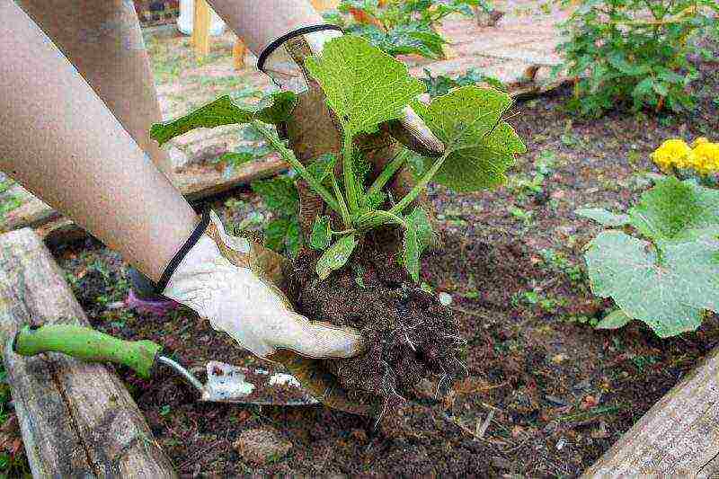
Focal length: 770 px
Quick one: depth of the clump of dirt located at x=381, y=322?
about 0.580 m
At what distance from the camera does the white gardening glove located at x=246, y=296 appear?
about 0.557 m
camera to the large green leaf located at x=227, y=115 distance pls
about 0.558 m
Work out how far the garden trowel located at x=217, y=373 is from the camera's viewpoint.
about 0.704 m
Range to the point at x=603, y=367?
about 0.719 m
What's the z-distance of the trowel's green handle from the camera?
about 0.690 m
